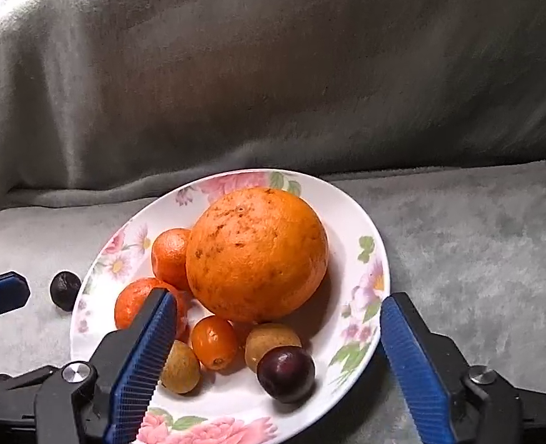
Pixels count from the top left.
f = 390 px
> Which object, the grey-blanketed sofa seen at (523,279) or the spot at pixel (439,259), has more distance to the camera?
the spot at pixel (439,259)
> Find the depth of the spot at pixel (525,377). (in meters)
approx. 0.141 meters
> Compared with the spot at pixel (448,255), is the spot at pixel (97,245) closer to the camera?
nope
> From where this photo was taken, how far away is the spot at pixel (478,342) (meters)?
approx. 0.162 meters
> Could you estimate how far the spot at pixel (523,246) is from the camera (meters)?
approx. 0.186 meters
